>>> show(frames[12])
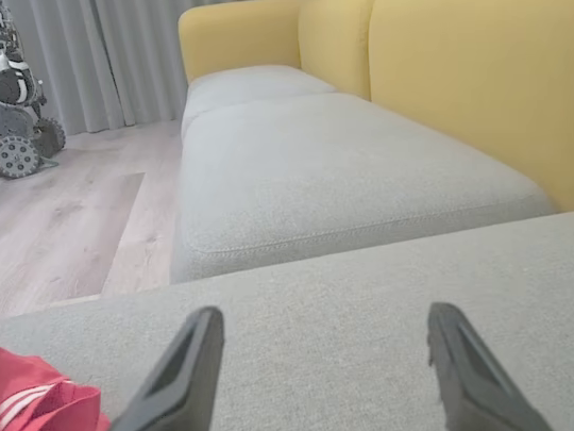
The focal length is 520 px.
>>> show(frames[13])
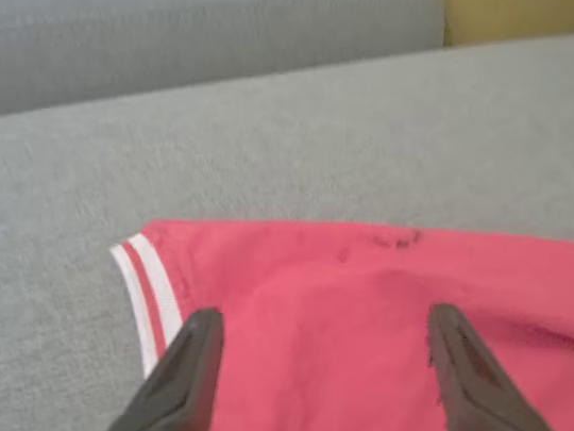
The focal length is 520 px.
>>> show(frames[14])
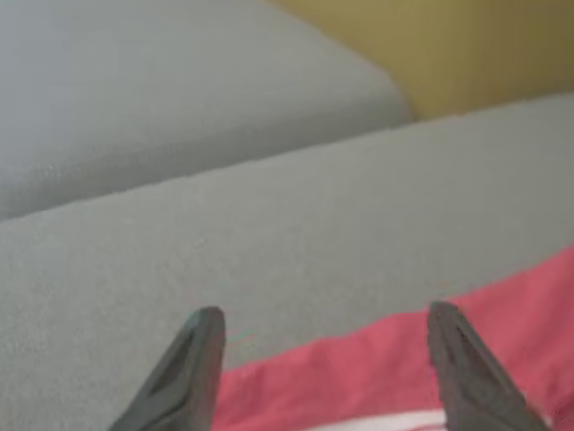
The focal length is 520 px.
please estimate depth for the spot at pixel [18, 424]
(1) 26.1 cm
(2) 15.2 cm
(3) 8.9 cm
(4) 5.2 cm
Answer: (1)
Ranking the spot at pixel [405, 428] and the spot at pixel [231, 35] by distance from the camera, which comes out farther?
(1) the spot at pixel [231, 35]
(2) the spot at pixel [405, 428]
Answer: (1)
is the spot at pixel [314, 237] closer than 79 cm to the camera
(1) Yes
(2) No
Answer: (1)
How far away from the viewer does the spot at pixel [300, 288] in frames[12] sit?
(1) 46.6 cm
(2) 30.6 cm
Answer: (1)
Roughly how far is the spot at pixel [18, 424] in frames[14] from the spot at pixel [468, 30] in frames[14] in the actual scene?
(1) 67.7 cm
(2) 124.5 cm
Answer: (1)
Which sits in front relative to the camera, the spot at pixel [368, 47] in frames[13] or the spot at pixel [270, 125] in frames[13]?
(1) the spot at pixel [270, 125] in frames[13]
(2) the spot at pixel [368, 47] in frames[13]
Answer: (1)
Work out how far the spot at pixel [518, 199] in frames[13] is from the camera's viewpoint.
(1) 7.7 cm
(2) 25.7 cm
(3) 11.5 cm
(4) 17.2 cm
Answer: (2)
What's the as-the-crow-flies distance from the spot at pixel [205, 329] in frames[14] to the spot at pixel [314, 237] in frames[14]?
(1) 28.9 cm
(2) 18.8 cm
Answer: (1)
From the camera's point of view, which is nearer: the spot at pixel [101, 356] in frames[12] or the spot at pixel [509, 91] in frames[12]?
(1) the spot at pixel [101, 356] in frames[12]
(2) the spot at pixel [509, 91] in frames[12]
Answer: (1)
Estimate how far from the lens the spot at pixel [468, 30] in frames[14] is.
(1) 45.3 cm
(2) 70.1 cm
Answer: (2)
